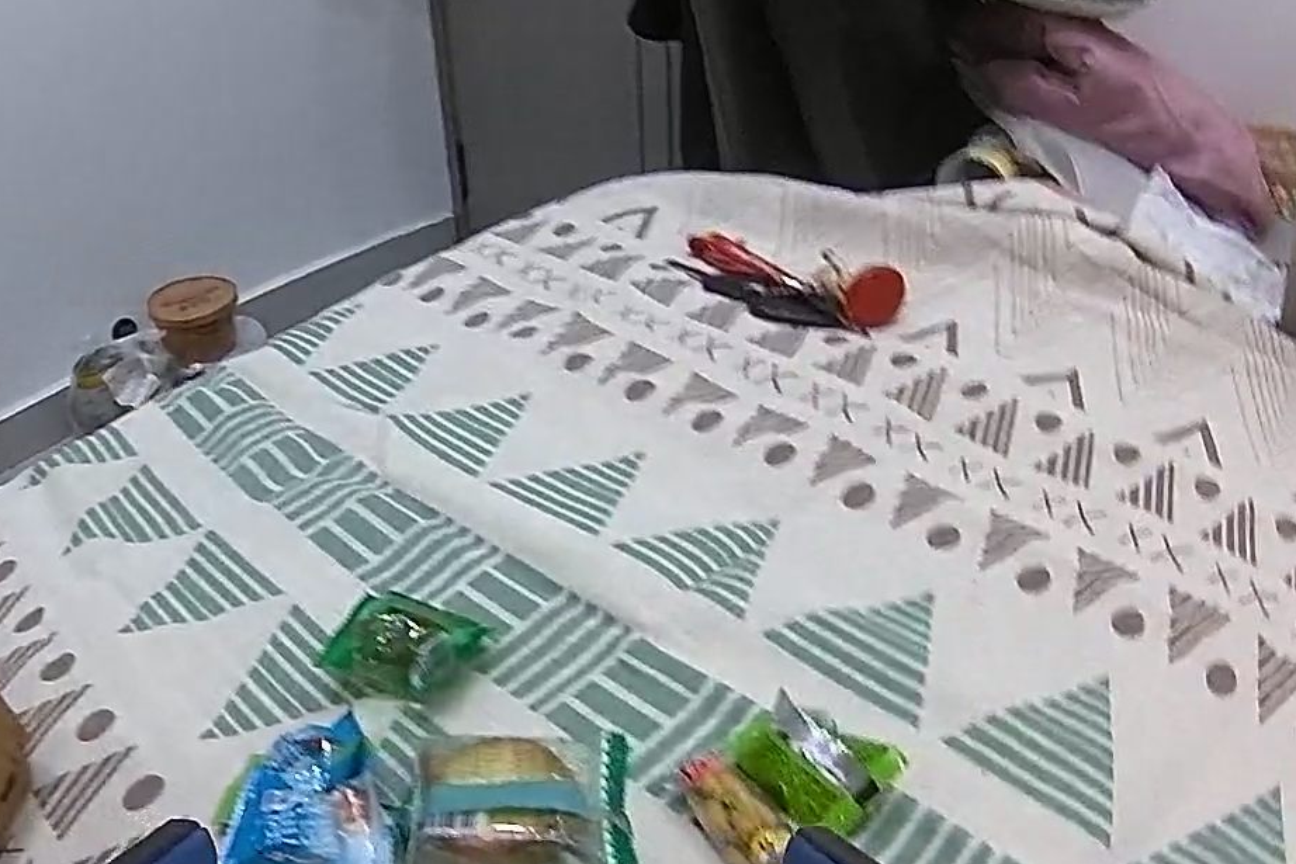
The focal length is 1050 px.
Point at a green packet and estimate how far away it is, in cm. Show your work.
Position in the image: (406, 649)
Edge pixels: (337, 630), (459, 673)
Size in pixels = √((459 − 337)² + (673 − 630)²) = 129 px
True size ≈ 5.1 cm
Distance = focal length × true size / size in pixels = 1050 × 5.1 / 129 = 41.5 cm
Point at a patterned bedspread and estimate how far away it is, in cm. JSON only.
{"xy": [1180, 611], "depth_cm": 37.3}
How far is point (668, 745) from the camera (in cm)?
37.0
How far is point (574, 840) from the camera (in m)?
0.337
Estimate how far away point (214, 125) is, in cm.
146.5
